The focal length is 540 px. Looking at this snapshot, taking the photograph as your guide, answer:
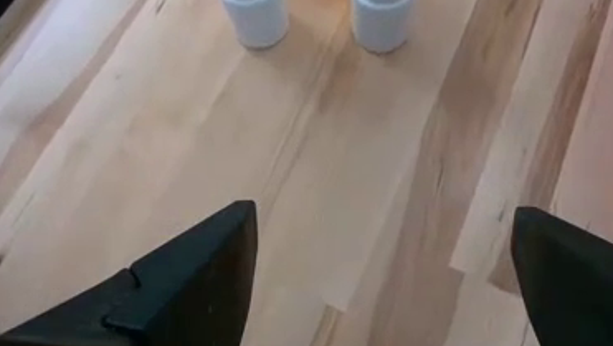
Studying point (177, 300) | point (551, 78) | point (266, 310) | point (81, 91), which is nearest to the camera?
point (177, 300)

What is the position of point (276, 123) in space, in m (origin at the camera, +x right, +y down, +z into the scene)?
(-0.019, -0.033, 0.351)

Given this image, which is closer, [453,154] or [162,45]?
[453,154]

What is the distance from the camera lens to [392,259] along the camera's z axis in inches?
12.38

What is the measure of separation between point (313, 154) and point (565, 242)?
25.9 centimetres

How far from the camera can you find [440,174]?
12.93 inches

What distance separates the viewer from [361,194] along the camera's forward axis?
0.330 meters

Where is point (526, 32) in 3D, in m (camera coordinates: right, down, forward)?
(0.153, -0.097, 0.356)

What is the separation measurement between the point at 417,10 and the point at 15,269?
30.7 centimetres

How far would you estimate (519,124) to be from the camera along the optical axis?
0.334m

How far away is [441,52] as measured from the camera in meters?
0.357

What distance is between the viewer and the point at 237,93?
36.1cm

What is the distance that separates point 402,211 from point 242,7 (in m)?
0.159

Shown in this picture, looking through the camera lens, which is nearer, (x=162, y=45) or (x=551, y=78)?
(x=551, y=78)

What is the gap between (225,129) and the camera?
0.353 meters

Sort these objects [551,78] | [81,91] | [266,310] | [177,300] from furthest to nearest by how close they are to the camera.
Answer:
[81,91], [551,78], [266,310], [177,300]

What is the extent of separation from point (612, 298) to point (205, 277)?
5.7cm

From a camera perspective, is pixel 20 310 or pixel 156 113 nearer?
pixel 20 310

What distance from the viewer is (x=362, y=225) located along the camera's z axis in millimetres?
323

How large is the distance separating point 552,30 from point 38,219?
359 millimetres

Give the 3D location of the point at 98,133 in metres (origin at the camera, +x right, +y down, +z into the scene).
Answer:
(-0.136, -0.027, 0.361)

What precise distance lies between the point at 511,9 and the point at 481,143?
0.352 feet

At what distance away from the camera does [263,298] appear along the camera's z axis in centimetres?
31.4
